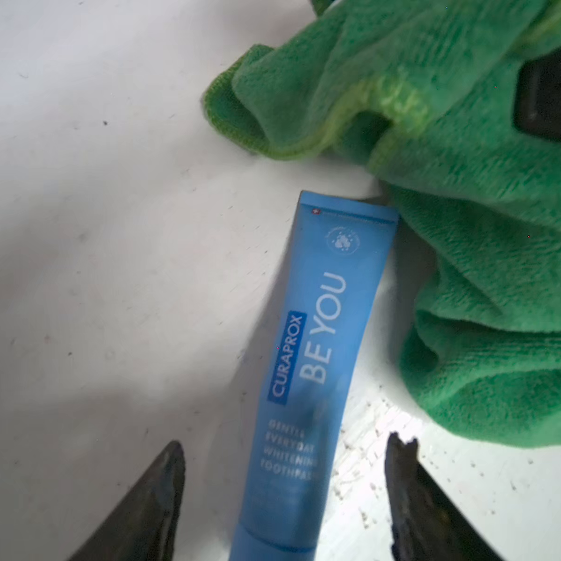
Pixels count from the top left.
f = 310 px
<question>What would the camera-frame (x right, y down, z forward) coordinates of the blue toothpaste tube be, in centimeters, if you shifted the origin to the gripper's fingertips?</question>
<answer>2.7, -6.8, 4.0</answer>
